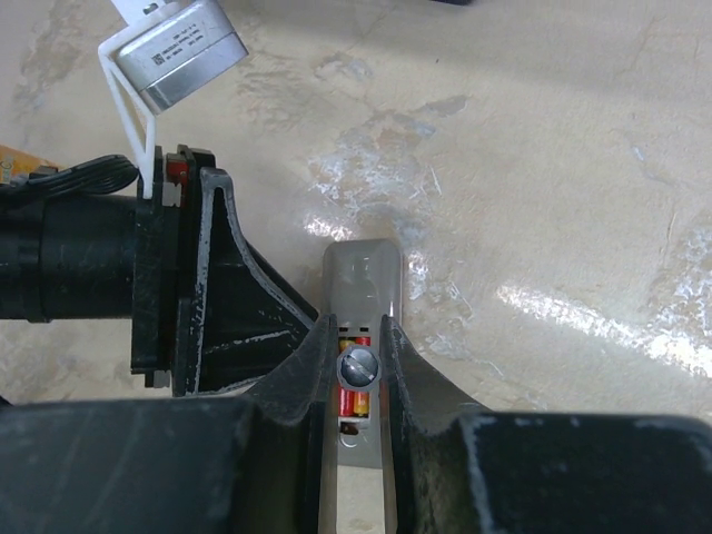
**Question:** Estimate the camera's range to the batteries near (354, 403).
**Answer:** 24.7 centimeters.

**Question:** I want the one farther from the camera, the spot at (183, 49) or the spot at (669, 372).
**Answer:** The spot at (669, 372).

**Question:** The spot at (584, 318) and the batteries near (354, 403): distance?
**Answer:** 13.4 centimeters.

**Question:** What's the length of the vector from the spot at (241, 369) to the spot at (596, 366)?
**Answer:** 18.1 centimeters.

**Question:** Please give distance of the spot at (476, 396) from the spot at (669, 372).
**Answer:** 9.6 centimeters.

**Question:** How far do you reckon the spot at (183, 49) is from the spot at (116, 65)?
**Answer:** 2.3 centimeters.

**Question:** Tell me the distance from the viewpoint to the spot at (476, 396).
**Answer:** 24.5 centimeters.

